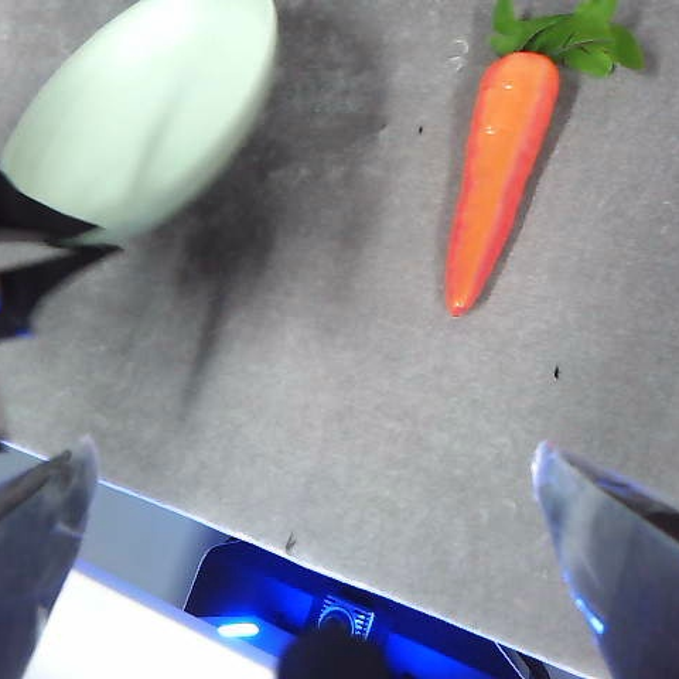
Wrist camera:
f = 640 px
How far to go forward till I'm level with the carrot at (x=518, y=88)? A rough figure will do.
232 mm
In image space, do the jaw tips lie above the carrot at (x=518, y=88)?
no
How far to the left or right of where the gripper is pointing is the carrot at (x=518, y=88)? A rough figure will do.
100 mm right
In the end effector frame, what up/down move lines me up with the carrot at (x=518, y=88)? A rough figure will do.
73 mm up
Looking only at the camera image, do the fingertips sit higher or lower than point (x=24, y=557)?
higher
